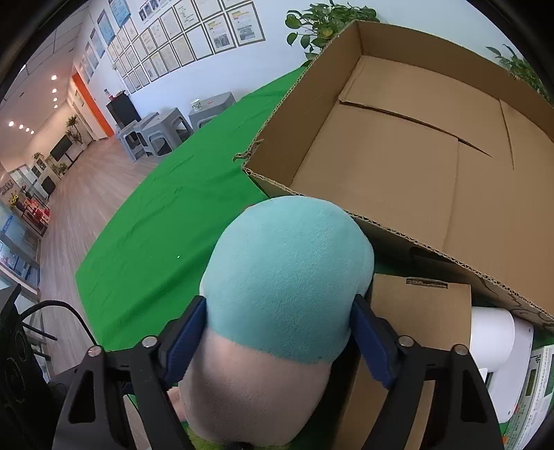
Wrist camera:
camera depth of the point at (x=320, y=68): 17.8 centimetres.
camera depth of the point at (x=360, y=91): 22.1 centimetres.
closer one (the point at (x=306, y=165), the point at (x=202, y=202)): The point at (x=306, y=165).
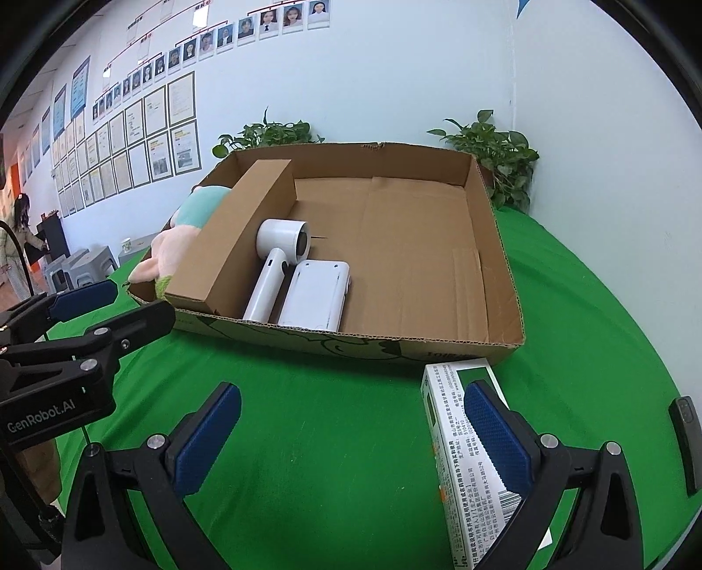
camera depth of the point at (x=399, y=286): 32.1 centimetres.
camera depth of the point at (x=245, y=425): 21.5 centimetres.
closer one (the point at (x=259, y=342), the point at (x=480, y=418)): The point at (x=480, y=418).
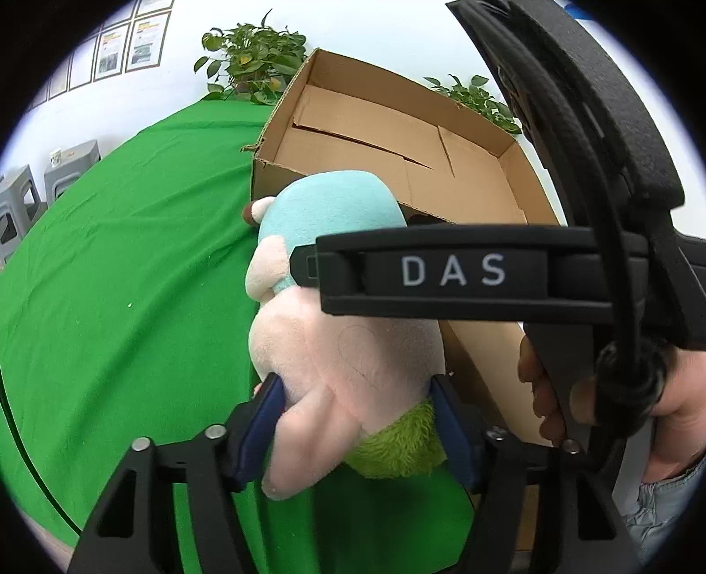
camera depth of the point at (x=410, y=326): 10.9 centimetres.
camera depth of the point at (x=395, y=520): 11.3 centimetres.
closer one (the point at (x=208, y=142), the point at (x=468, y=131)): The point at (x=208, y=142).
